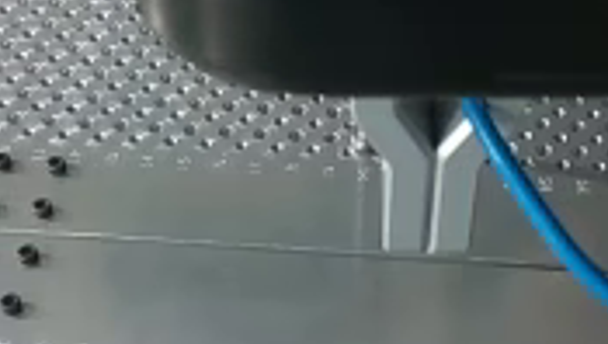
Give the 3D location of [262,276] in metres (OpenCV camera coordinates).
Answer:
(-0.021, 0.053, 0.534)

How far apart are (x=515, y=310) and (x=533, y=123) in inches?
5.09

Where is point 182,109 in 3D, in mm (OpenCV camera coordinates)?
(-70, -36, 611)

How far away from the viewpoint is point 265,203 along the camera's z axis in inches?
22.22

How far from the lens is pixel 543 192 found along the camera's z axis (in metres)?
0.57

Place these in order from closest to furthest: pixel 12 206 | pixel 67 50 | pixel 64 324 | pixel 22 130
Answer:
pixel 64 324 → pixel 12 206 → pixel 22 130 → pixel 67 50

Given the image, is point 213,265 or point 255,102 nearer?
point 213,265

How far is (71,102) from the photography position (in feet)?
2.02

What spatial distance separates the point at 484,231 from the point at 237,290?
13.2 cm

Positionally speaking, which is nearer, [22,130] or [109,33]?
[22,130]

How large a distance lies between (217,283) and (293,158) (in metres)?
0.09

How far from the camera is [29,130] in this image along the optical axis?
0.60 meters

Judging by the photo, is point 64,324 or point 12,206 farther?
point 12,206

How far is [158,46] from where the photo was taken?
0.65 m

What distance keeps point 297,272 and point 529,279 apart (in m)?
0.12

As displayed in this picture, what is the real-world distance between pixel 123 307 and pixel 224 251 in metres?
0.06

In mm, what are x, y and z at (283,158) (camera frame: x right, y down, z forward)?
(-11, -8, 585)

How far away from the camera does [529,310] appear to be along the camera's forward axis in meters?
0.52

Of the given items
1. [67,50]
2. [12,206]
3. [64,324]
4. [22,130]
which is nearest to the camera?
[64,324]

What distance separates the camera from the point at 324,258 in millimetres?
540

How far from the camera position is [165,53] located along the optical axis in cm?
64.1

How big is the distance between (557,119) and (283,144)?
0.520 feet

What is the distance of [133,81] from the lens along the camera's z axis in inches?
24.64
